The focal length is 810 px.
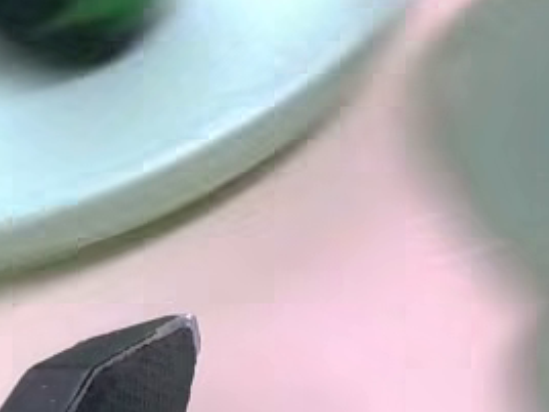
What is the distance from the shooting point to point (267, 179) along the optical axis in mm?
169

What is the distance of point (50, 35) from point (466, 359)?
0.126 meters

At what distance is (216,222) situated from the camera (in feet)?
0.537

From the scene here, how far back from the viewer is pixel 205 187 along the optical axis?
0.160m

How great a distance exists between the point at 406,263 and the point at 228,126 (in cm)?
4.1

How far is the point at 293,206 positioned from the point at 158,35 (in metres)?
0.066

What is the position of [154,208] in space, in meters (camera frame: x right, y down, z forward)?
(-0.022, 0.001, 0.158)

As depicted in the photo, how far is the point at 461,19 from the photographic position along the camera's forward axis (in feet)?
0.621

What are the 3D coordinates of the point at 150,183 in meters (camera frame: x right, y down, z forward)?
(-0.022, -0.004, 0.152)

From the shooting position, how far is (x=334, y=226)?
156 mm

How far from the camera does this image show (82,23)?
7.85 inches

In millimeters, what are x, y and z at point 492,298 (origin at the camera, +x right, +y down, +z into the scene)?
(38, 16, 136)

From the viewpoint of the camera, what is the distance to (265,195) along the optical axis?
0.166 meters

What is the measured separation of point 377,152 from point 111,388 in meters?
0.099

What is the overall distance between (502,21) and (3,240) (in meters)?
0.117

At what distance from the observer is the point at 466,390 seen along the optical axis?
0.126m

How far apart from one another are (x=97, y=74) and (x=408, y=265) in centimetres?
9.4

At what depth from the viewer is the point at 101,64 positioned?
0.204 m
